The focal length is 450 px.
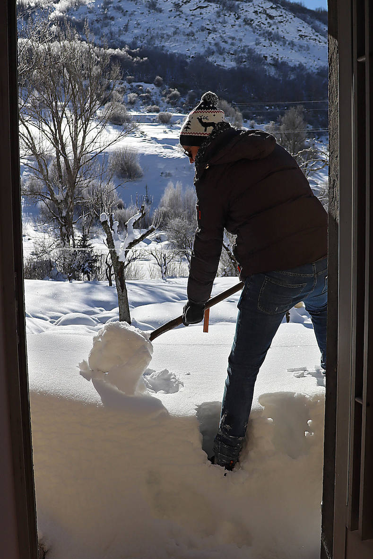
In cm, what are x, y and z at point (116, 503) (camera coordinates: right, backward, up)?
(-29, -183, -93)

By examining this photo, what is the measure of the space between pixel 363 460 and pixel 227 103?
92.2ft

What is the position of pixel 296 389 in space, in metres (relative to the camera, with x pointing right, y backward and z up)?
(0.57, -2.33, -0.58)

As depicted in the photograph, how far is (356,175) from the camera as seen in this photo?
3.33ft

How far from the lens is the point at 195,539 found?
1780 mm

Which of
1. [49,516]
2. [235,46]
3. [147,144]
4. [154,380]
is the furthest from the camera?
[235,46]

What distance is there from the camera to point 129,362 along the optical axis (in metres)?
2.26

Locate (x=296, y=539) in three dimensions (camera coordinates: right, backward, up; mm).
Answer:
(445, -1798, -1058)

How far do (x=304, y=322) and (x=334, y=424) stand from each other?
6.52 metres

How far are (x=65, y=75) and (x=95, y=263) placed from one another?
18.6ft

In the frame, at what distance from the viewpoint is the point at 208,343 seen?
137 inches

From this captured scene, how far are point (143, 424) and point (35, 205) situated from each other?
1810cm

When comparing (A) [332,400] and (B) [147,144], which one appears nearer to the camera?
(A) [332,400]

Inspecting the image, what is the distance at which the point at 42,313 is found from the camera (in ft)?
23.6

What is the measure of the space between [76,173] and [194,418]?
11759 mm

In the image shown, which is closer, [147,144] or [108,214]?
[108,214]

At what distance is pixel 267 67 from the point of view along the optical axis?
36.6 m

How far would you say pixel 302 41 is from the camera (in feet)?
136

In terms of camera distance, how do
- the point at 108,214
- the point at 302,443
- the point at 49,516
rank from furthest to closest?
the point at 108,214, the point at 302,443, the point at 49,516

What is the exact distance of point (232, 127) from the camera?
2126mm

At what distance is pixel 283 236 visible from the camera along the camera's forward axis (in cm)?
195

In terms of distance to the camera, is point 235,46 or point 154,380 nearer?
point 154,380

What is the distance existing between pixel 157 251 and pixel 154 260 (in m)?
0.49
